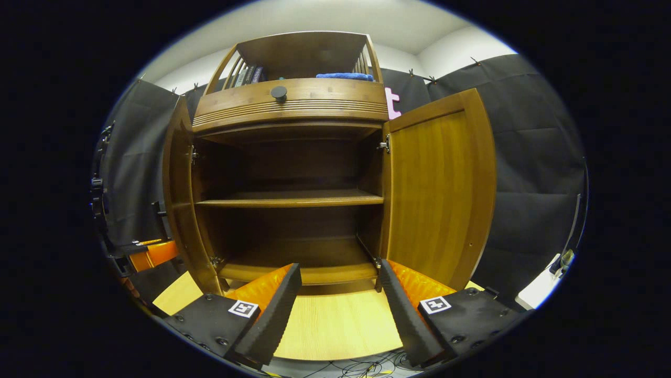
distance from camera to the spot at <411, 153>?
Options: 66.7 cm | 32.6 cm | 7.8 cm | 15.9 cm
32.6 cm
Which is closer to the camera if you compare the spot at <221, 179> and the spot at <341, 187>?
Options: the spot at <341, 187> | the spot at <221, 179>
the spot at <221, 179>
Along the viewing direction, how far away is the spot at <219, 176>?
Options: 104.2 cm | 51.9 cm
51.9 cm
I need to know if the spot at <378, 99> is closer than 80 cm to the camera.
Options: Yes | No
Yes
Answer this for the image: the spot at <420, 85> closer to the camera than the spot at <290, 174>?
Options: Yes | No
No
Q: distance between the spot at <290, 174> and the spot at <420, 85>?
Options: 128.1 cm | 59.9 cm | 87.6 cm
128.1 cm
